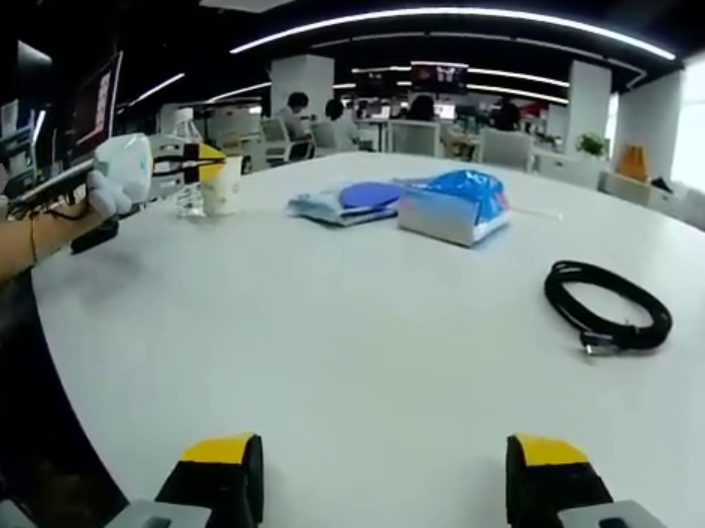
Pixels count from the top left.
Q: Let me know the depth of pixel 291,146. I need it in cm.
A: 376.0 cm.
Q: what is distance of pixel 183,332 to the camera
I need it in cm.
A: 20.5 cm.
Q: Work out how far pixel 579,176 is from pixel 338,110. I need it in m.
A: 3.372 m.
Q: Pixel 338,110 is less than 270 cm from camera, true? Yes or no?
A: No.
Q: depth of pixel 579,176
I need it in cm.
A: 281.8 cm.
